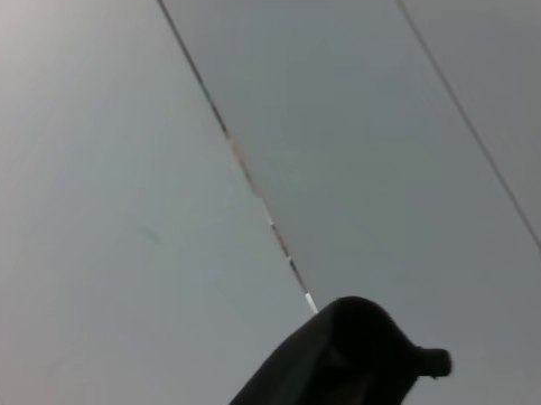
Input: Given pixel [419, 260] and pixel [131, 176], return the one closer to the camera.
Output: pixel [419, 260]
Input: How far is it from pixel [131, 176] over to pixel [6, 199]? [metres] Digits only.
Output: 0.156
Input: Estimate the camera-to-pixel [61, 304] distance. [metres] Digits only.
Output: 0.821
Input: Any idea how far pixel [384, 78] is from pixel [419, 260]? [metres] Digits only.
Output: 0.205
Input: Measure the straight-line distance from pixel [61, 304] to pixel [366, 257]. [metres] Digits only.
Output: 0.371
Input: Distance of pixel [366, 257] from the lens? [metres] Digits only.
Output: 0.822
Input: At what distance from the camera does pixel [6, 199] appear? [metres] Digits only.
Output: 0.828
